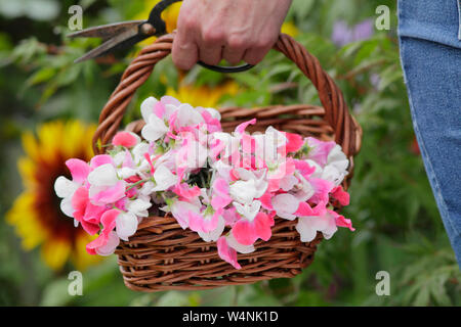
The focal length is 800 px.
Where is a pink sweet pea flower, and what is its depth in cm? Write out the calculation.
Position in the image: (72, 185)
Endpoints: (63, 212), (79, 159)
Apparent size = √((79 − 63)² + (212 − 159)²) = 55 px
Physical size ≈ 4.0 cm
Distance = focal length × physical size ÷ apparent size = 800 × 4.0 ÷ 55 = 58.2 cm
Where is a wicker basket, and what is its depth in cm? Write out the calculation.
Position in the image: (185, 247)
Endpoints: (149, 290), (317, 59)
Apparent size = √((317 − 149)² + (290 − 59)²) = 286 px
Physical size ≈ 21.2 cm
Distance = focal length × physical size ÷ apparent size = 800 × 21.2 ÷ 286 = 59.3 cm
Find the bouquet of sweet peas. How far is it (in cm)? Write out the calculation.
Position in the image: (206, 182)
Endpoints: (56, 180), (341, 182)
Apparent size = √((341 − 56)² + (182 − 180)²) = 285 px
Physical size ≈ 20.3 cm
Distance = focal length × physical size ÷ apparent size = 800 × 20.3 ÷ 285 = 57.0 cm
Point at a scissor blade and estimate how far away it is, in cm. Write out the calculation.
Position in the image: (107, 30)
Endpoints: (69, 37), (144, 21)
Apparent size = √((144 − 69)² + (37 − 21)²) = 77 px
Physical size ≈ 6.3 cm
Distance = focal length × physical size ÷ apparent size = 800 × 6.3 ÷ 77 = 65.5 cm
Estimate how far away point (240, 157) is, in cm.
57.4
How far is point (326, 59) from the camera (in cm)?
82.5
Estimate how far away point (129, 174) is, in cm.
57.4
